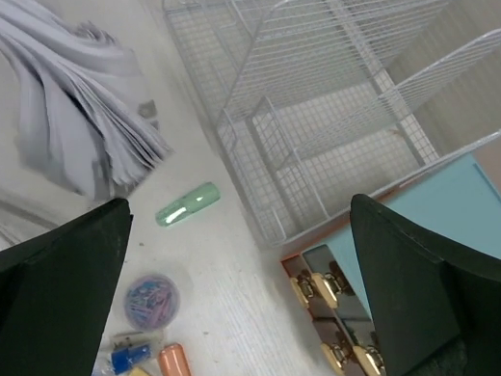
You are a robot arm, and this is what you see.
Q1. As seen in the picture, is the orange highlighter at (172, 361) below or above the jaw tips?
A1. below

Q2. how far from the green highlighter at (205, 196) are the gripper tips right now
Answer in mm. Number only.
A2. 350

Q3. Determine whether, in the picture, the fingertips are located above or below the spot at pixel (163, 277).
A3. above

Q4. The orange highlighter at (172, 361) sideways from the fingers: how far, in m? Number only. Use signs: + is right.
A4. -0.082

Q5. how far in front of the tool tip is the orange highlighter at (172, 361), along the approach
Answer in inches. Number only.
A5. 0.5

